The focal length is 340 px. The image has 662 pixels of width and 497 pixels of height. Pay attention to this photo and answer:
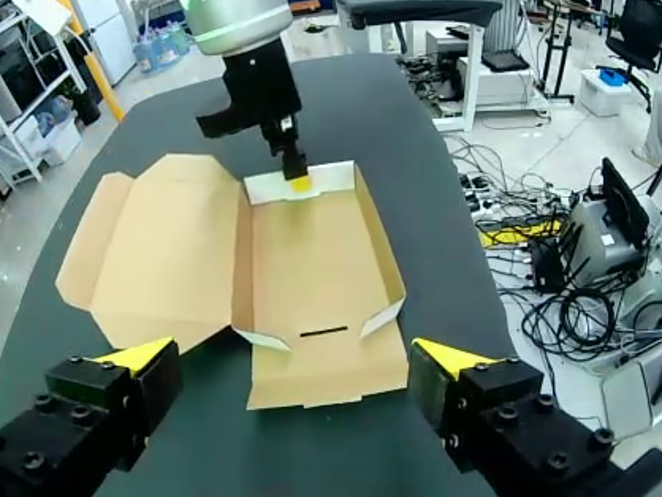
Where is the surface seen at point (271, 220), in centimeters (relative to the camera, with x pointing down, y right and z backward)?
(-3.4, -7.3, -40.4)

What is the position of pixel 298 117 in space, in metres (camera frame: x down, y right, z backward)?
(-0.224, -0.053, -0.540)

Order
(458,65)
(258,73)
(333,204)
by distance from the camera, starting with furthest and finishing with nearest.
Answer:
1. (458,65)
2. (333,204)
3. (258,73)

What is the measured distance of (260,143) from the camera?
1.669ft

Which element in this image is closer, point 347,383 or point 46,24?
point 347,383

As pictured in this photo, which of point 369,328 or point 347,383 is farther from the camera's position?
point 369,328

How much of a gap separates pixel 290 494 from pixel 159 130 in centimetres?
67.0

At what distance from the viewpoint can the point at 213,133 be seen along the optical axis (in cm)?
31.6

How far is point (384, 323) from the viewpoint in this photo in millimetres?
307

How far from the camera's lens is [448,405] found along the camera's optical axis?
3.59 inches

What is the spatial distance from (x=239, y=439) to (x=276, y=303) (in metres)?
0.143

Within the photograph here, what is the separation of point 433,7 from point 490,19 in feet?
0.922

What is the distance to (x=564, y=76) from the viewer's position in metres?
1.991

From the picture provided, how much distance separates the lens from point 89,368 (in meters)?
0.073

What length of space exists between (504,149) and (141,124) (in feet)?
5.438

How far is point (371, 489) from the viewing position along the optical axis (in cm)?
22.2

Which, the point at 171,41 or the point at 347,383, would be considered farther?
the point at 171,41

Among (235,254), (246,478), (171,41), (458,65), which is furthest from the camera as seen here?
(171,41)

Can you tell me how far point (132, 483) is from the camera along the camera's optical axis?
0.225 metres

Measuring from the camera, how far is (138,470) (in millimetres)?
234

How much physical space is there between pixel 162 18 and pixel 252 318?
189.28 inches

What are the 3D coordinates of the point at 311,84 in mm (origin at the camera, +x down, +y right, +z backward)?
(-328, -34, -614)

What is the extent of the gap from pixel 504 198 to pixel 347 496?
1.412 metres
